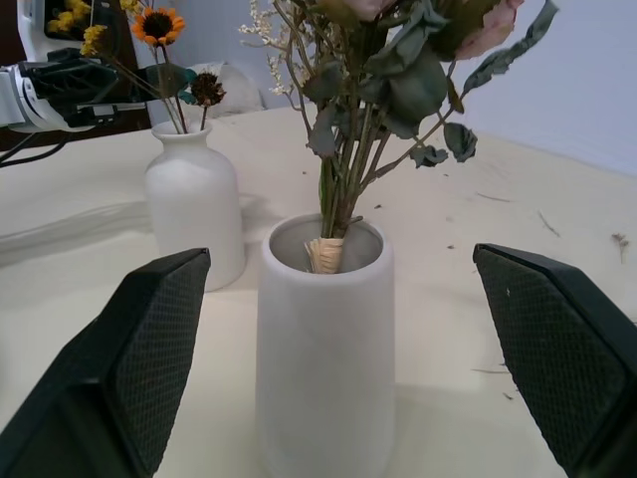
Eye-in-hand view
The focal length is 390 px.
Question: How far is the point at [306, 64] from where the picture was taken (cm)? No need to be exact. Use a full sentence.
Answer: Relative to the camera, the point at [306, 64] sits at a depth of 17 cm.

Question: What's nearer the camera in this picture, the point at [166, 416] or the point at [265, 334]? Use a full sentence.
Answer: Of the point at [166, 416] and the point at [265, 334], the lower depth value goes to the point at [166, 416].

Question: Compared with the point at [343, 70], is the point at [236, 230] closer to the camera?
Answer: no

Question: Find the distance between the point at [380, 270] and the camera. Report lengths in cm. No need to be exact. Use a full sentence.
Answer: From the viewpoint of this photo, the point at [380, 270] is 16 cm away.

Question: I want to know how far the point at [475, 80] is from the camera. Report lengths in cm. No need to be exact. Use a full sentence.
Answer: The depth at the point at [475, 80] is 15 cm.

